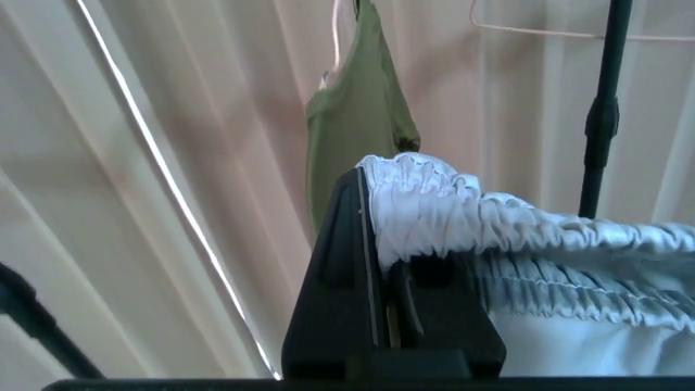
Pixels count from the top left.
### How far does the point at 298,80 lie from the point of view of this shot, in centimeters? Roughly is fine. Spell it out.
fifty-five centimetres

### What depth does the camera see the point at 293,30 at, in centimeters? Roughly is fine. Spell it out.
fifty-two centimetres

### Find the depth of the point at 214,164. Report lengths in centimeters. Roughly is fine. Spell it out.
fifty-nine centimetres

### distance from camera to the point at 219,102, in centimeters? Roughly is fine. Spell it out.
fifty-five centimetres

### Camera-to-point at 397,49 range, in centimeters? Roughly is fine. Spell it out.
fifty-six centimetres

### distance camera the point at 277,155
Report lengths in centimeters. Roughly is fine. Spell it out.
sixty centimetres

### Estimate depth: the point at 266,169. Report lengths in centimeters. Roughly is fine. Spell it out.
sixty-one centimetres

